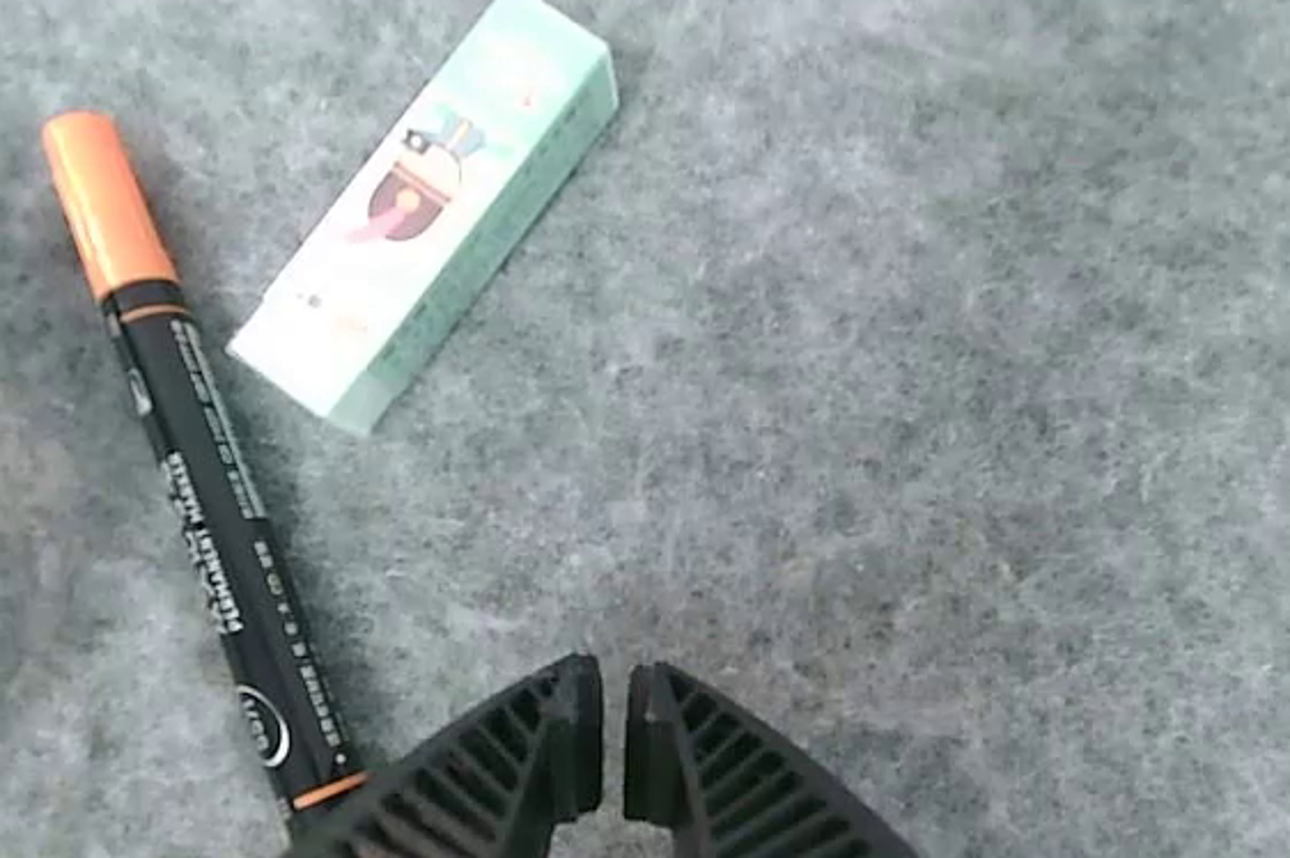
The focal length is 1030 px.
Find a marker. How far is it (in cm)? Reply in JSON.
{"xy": [214, 519], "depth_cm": 13.7}
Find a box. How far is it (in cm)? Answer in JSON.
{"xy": [421, 207], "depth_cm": 13.5}
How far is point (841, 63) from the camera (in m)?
0.156
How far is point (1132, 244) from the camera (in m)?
0.152
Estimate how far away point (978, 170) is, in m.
0.154
